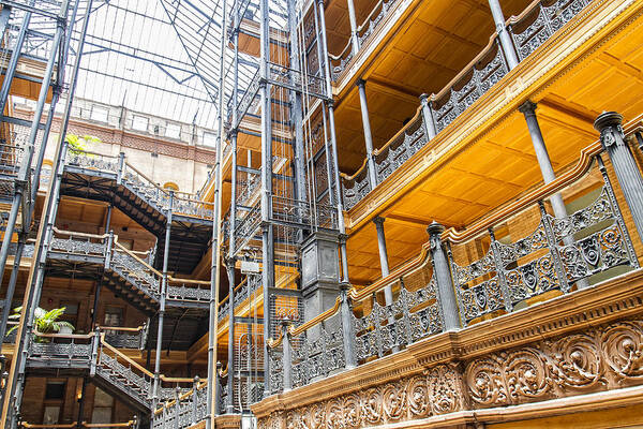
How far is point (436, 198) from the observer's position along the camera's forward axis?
531 inches

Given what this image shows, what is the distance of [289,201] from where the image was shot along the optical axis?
13.8 metres

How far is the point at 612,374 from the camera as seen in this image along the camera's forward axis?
403cm

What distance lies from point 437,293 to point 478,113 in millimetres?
5936

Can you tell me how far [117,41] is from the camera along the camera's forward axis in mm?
34688

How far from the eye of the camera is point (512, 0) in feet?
45.5

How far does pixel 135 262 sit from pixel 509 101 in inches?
718

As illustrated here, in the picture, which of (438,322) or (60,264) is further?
(60,264)

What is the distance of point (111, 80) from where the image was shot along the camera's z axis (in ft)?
120

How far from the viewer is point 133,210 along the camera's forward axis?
83.6 ft

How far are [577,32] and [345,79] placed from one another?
830 centimetres

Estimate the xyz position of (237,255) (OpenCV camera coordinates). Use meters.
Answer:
(-2.44, 1.20, 14.23)

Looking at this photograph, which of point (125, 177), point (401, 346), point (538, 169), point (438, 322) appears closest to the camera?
point (438, 322)

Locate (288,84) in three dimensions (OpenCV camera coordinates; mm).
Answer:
(-1030, -4103, 15445)

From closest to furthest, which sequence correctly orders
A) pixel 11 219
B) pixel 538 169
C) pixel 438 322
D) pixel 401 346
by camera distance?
1. pixel 438 322
2. pixel 401 346
3. pixel 11 219
4. pixel 538 169

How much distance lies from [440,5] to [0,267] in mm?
12285

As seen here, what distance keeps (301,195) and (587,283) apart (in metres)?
7.91

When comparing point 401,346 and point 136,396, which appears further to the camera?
point 136,396

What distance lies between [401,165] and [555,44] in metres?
4.76

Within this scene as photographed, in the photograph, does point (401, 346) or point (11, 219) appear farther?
point (11, 219)

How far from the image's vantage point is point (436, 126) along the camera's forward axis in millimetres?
12117

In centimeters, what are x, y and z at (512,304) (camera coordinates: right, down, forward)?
(203, 95, 520)

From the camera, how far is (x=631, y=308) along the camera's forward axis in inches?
154
